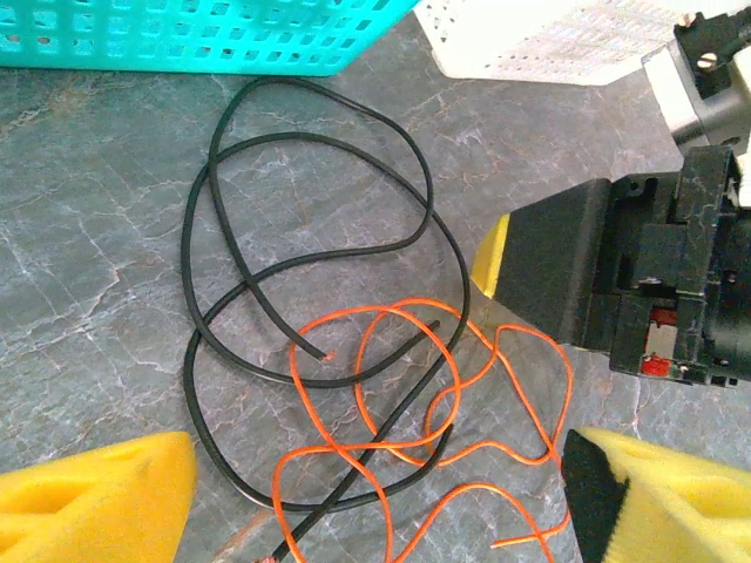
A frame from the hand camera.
direction to move the white basket at (569, 41) to reach the teal basket at (309, 38), left or right: left
Gripper direction (vertical, image) to get away from the teal basket at (309, 38): down.
